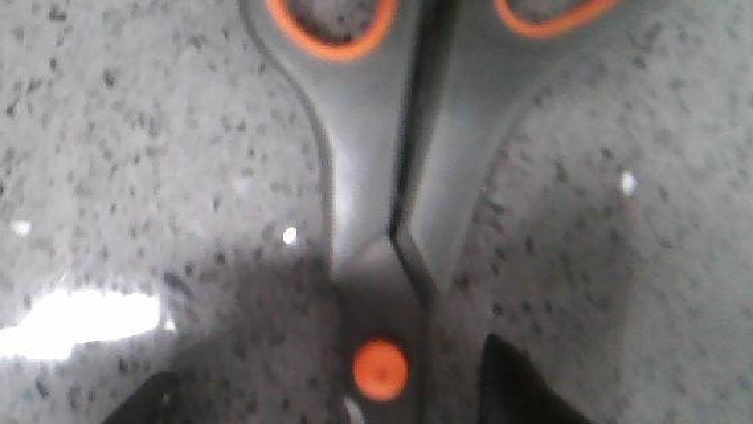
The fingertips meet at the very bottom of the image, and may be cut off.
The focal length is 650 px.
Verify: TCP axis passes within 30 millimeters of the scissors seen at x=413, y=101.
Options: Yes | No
No
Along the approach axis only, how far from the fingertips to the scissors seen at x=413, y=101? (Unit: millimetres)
18 millimeters
